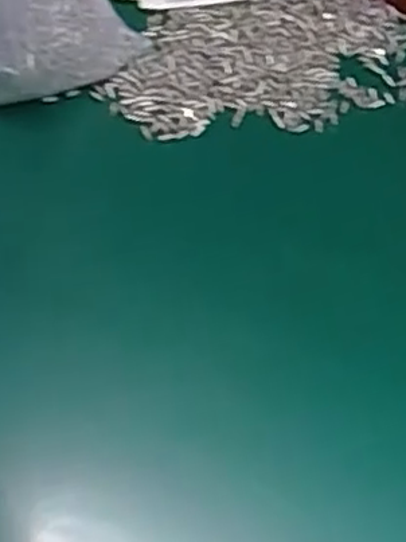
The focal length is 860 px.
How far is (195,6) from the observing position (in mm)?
634

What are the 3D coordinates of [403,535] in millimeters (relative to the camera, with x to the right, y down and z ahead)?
(147, 192, 637)

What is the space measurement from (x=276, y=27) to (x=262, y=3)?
2.6 cm

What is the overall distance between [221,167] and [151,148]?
49mm

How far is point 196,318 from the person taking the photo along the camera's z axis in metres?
0.596

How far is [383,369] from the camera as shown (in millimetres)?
598

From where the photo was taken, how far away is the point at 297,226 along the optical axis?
589mm

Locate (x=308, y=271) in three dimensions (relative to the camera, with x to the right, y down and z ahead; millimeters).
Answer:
(72, 0, 587)

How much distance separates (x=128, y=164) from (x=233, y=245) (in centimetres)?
9.1

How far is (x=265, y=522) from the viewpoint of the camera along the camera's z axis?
24.88 inches

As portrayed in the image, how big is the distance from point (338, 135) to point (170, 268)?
149 millimetres

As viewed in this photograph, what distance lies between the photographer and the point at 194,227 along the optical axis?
1.954ft

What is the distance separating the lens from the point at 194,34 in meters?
0.620

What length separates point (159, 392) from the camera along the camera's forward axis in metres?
0.596

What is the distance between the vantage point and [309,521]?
633mm

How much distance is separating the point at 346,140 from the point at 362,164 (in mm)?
21

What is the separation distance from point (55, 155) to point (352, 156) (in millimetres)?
206

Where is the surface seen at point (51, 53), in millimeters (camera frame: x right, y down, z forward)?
(-95, -137, 542)
